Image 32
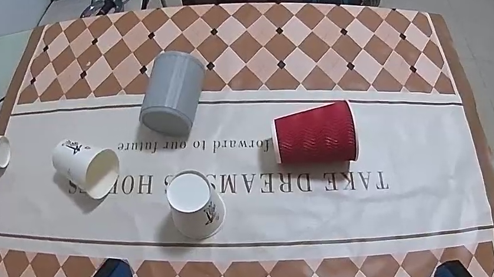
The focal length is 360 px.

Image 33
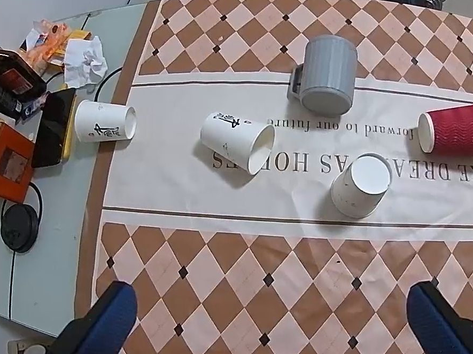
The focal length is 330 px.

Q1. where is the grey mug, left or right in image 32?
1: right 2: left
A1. 2

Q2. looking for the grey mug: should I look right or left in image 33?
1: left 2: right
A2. 2

